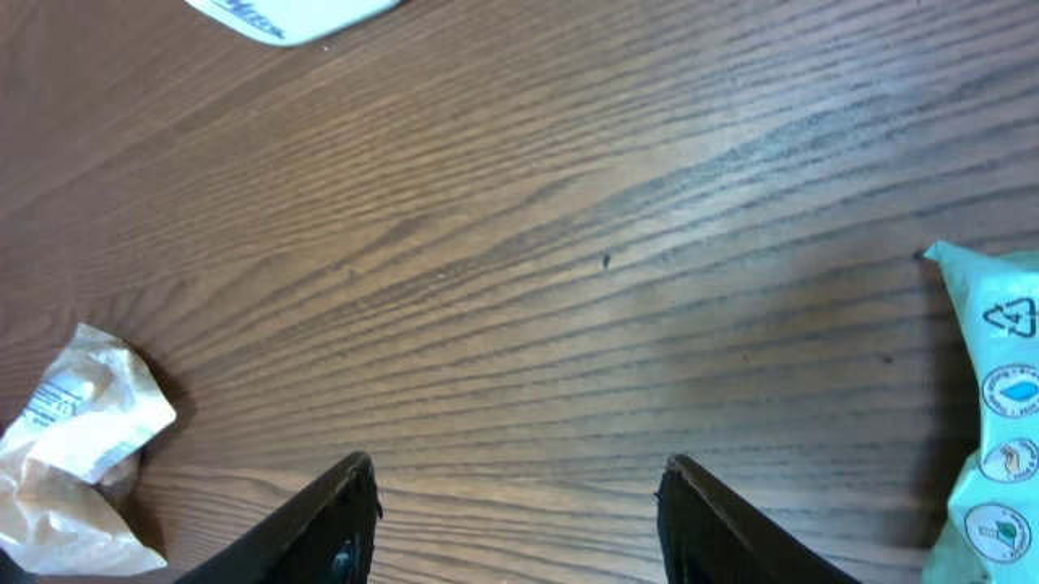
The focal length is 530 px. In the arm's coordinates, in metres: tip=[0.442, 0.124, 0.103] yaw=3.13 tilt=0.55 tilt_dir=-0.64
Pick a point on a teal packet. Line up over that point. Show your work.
Teal packet: pixel (982, 552)
Where the gripper would land: (647, 355)
Gap right in the image: about 0.088 m
Gap up in the image: about -0.031 m
Image right, in the arm's axes = (cos(yaw), sin(yaw)) = (cos(3.13), sin(3.13)) = (-1.000, 0.012)
Image up, in the arm's axes = (-sin(yaw), cos(yaw)) = (-0.012, -1.000)
Move = gap right * image right + gap up * image up = 0.088 * (-1.000, 0.012) + (-0.031) * (-0.012, -1.000) = (-0.088, 0.032) m
Target = tip + move = (0.442, 0.124) + (-0.088, 0.032) = (0.354, 0.156) m
Length of the move = sqrt((-0.088)^2 + 0.032^2) = 0.094 m
Lined up before moving (within 0.02 m)? 0.094 >= 0.02, so no
